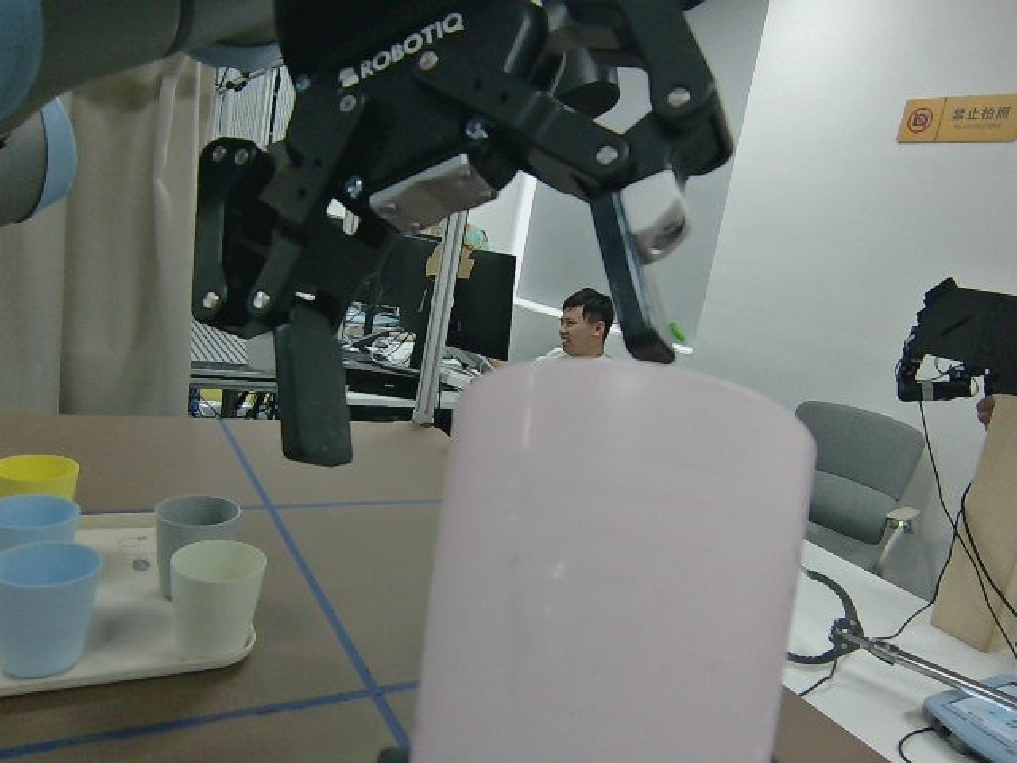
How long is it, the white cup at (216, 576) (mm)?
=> The object referred to as the white cup at (216, 576) is roughly 97 millimeters long.
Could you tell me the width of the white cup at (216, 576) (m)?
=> Width-wise, the white cup at (216, 576) comes in at 0.064 meters.
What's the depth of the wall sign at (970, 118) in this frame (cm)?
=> In this image, the depth of the wall sign at (970, 118) is roughly 245.0 centimeters.
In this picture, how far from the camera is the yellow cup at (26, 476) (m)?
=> Measured from the camera, the yellow cup at (26, 476) is 0.750 meters away.
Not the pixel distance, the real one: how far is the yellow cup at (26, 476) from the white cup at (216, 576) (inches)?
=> The white cup at (216, 576) lies at a distance from the yellow cup at (26, 476) of about 10.6 inches.
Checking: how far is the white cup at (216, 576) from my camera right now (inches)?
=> Along the camera's viewing axis, the white cup at (216, 576) is 25.4 inches out.
